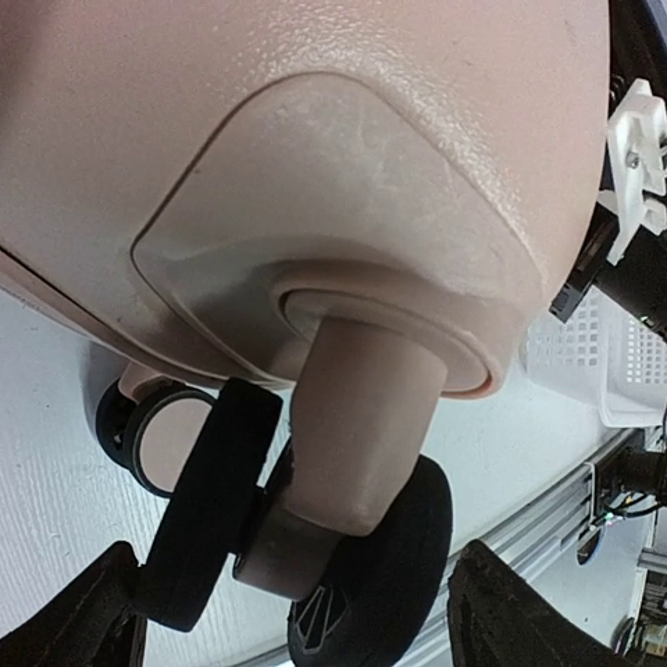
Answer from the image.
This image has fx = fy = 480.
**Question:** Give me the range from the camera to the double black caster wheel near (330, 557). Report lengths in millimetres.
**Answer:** 89 mm

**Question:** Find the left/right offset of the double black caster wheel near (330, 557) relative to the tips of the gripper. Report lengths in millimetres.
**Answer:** 6 mm right

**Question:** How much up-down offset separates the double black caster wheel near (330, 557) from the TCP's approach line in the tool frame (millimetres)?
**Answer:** 7 mm up

